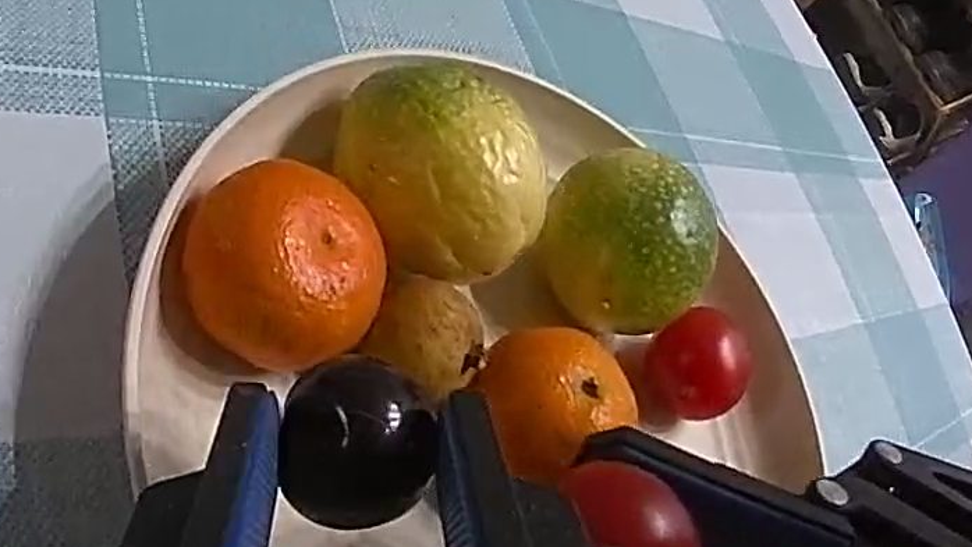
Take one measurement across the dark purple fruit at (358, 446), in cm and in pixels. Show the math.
Actual size ≈ 2.7 cm
Edges: (358, 358), (358, 530)
Size in pixels = 530 − 358 = 172 px
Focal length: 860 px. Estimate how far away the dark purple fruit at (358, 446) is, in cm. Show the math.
Depth = focal length × actual size / size in pixels = 860 × 2.7 / 172 = 13.5 cm
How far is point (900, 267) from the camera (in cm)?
39.8
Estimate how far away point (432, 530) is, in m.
0.190
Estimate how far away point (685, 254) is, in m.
0.219
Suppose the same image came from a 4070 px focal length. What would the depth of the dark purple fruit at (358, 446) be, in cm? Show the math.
Depth = focal length × actual size / size in pixels = 4070 × 2.7 / 172 = 63.9 cm
